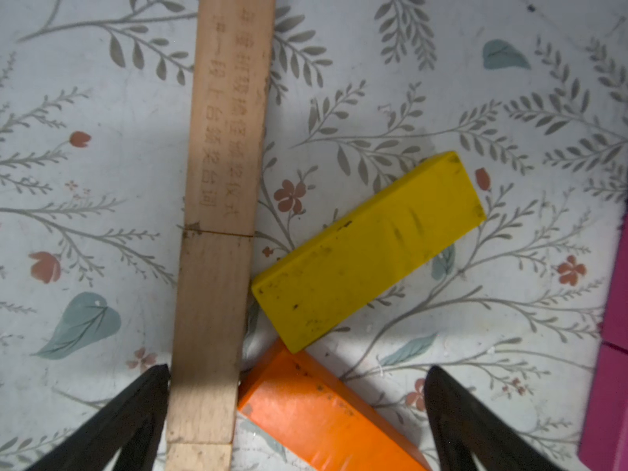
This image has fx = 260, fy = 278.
From the orange block at (321, 415), how far is the surface at (4, 173) (mm)?

146 mm

depth of the yellow block at (370, 249)
Use mm.

101 mm

What distance separates the surface at (568, 422) from the camera (mm)?

146 mm

How far from the surface at (137, 431) is the yellow block at (370, 249) (mm)?

94 mm

